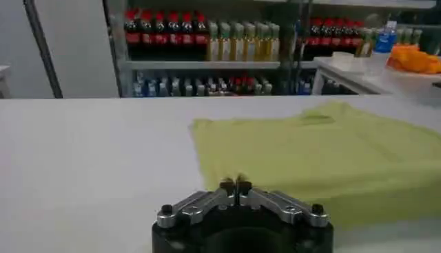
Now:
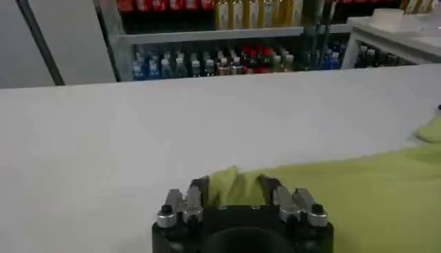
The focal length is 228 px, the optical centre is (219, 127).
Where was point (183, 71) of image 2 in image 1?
[178, 93]
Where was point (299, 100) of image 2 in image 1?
[264, 112]
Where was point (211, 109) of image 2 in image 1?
[205, 115]
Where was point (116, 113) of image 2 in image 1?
[139, 115]
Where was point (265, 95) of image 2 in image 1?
[241, 108]
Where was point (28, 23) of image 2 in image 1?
[39, 46]
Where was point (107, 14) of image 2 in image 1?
[118, 44]
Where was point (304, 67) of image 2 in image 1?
[281, 93]
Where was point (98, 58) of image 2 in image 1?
[99, 79]
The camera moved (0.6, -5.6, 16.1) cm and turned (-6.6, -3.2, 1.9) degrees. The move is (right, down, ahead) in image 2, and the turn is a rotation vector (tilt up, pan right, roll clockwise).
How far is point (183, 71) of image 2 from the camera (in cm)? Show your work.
Match in image 1: (178, 93)
Lens distortion: small
With the camera's turn undone = (178, 93) rotated by (6.6, 3.2, -1.9) degrees = (189, 67)
Disparity in x = 189 − 183 = 6 px, too small to triangulate
Depth by eye ≈ 112.7 cm
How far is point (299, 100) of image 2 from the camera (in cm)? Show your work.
Match in image 1: (264, 112)
Lens distortion: small
With the camera's turn undone = (264, 112) rotated by (6.6, 3.2, -1.9) degrees = (277, 83)
Disparity in x = 277 − 299 = -22 px
Pixels from centre = 277 − 219 = 58 px
Depth = (focal length × move right − pixels from centre × move ahead) ÷ disparity = (228 × 0.6 − 58 × 16.1) ÷ (-22) = (136.8 − 933.8) ÷ (-22) = -797 ÷ (-22) = 36.2 cm
